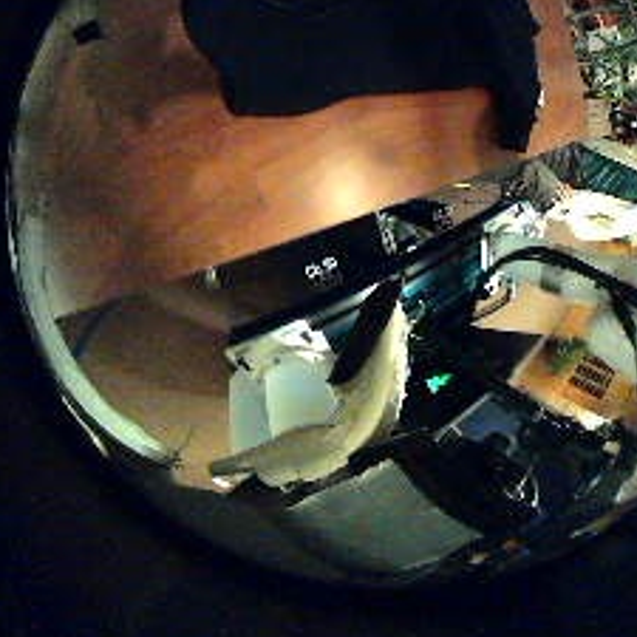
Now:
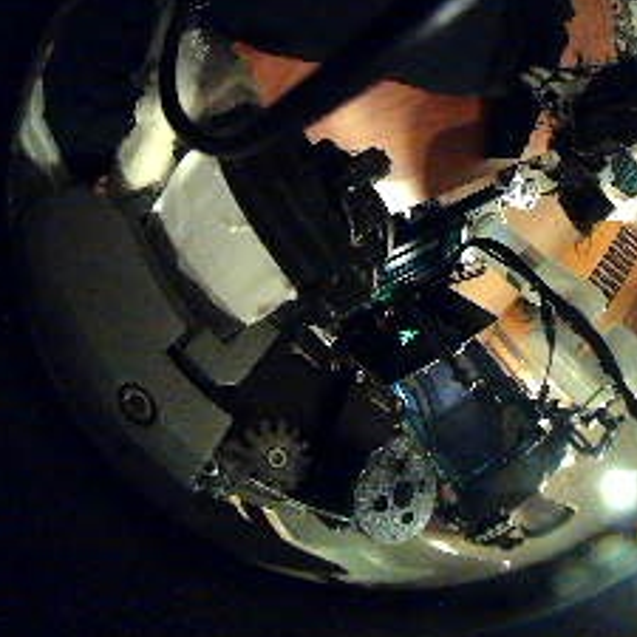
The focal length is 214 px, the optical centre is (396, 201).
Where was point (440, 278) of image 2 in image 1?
[462, 313]
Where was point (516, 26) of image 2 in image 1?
[494, 35]
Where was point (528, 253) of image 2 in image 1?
[557, 251]
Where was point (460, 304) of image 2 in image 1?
[493, 337]
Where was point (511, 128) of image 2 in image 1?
[509, 119]
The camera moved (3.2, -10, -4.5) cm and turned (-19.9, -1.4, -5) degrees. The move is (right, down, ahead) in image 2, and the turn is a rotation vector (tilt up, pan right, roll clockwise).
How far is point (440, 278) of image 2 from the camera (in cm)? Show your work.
Same point in image 1: (462, 313)
Lens distortion: too large to triangulate
Depth by eye ≈ 51.8 cm
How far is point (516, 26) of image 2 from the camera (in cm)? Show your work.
Same point in image 1: (494, 35)
Lens distortion: too large to triangulate
Depth by eye ≈ 20.8 cm
